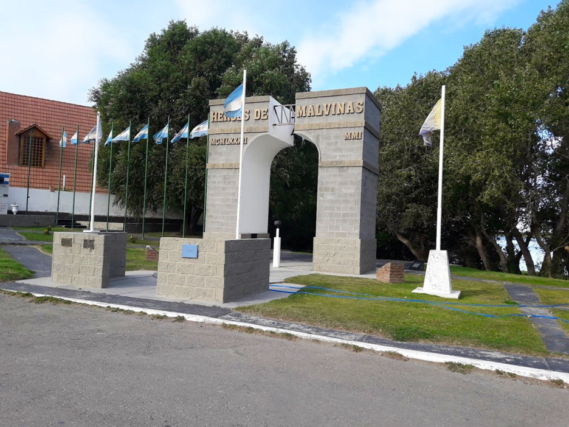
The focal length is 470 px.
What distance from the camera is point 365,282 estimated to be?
14187 millimetres

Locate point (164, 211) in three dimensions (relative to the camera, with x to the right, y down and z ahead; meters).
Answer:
(-7.14, -0.13, 27.92)

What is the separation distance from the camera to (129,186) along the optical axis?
30.6 meters

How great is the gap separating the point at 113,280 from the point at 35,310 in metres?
3.65

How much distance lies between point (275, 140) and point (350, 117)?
3191 mm

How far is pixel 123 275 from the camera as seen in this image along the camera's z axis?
42.0 feet

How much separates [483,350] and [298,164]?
22022 mm

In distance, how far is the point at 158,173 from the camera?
99.2ft

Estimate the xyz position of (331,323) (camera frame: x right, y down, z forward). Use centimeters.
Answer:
(82, 191, 819)

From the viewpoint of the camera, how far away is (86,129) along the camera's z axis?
3541 centimetres

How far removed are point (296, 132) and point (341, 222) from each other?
155 inches

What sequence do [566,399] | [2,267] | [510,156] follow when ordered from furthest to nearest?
[510,156]
[2,267]
[566,399]

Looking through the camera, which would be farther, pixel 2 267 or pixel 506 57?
pixel 506 57

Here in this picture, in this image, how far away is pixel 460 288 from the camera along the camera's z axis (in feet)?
45.9

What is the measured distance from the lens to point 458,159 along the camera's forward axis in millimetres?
22890

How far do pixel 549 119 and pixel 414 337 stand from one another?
16.9m

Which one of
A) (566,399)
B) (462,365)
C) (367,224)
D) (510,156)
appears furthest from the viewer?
(510,156)

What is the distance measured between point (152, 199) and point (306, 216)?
11.2m

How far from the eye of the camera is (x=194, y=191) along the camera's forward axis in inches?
1129

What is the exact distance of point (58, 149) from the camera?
110 feet

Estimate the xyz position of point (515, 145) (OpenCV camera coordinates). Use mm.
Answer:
(10850, -3208, 22031)

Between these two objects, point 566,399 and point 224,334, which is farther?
point 224,334

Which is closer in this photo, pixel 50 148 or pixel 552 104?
pixel 552 104
